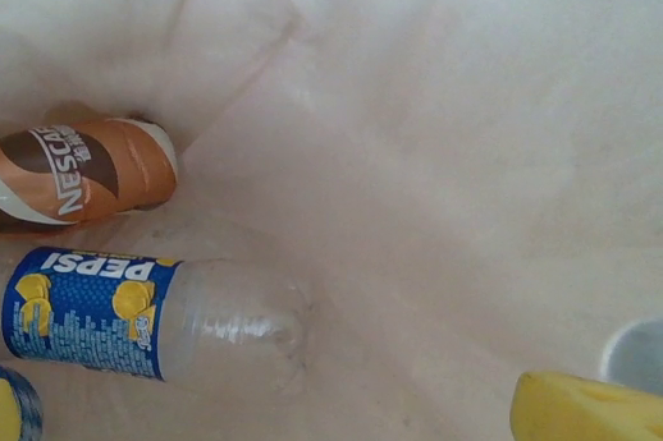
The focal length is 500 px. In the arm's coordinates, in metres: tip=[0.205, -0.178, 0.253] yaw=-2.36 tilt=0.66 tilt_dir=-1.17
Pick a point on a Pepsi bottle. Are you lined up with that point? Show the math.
Pepsi bottle: at (154, 316)
Where the gripper would land if it went straight down: (183, 343)
Gap right in the picture ~ -0.011 m
Gap up in the picture ~ 0.011 m
Picture right, in the arm's axes = (cos(yaw), sin(yaw)) = (cos(-2.36), sin(-2.36)) = (-0.710, -0.704)
Picture up, in the arm's axes = (-sin(yaw), cos(yaw)) = (0.704, -0.710)
Move = gap right * picture right + gap up * picture up = -0.011 * (-0.710, -0.704) + 0.011 * (0.704, -0.710) = (0.016, 0.000) m
Goal = tip + move = (0.205, -0.178) + (0.016, 0.000) = (0.221, -0.178) m
Distance to move = sqrt(0.016**2 + 0.000**2) = 0.016 m
Lined up (within 0.02 m)? 0.016 < 0.02, so yes
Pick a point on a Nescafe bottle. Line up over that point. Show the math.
Nescafe bottle: at (39, 189)
Where the gripper would land if it went straight down: (183, 343)
Gap right in the picture ~ -0.062 m
Gap up in the picture ~ 0.067 m
Picture right, in the arm's axes = (cos(yaw), sin(yaw)) = (cos(-2.36), sin(-2.36)) = (-0.710, -0.704)
Picture up, in the arm's axes = (-sin(yaw), cos(yaw)) = (0.704, -0.710)
Move = gap right * picture right + gap up * picture up = -0.062 * (-0.710, -0.704) + 0.067 * (0.704, -0.710) = (0.091, -0.004) m
Goal = tip + move = (0.205, -0.178) + (0.091, -0.004) = (0.296, -0.182) m
Distance to move = sqrt(0.091**2 + (-0.004)**2) = 0.091 m
Lined up before the move (within 0.02 m)? 0.091 >= 0.02, so no
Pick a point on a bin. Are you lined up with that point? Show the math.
Bin: at (421, 93)
Where the gripper would land if it went straight down: (183, 343)
Gap right in the picture ~ 0.056 m
Gap up in the picture ~ 0.074 m
Picture right, in the arm's axes = (cos(yaw), sin(yaw)) = (cos(-2.36), sin(-2.36)) = (-0.710, -0.704)
Picture up, in the arm's axes = (-sin(yaw), cos(yaw)) = (0.704, -0.710)
Move = gap right * picture right + gap up * picture up = 0.056 * (-0.710, -0.704) + 0.074 * (0.704, -0.710) = (0.012, -0.092) m
Goal = tip + move = (0.205, -0.178) + (0.012, -0.092) = (0.217, -0.270) m
Distance to move = sqrt(0.012**2 + (-0.092)**2) = 0.093 m
Lined up (within 0.02 m)? 0.093 >= 0.02, so no
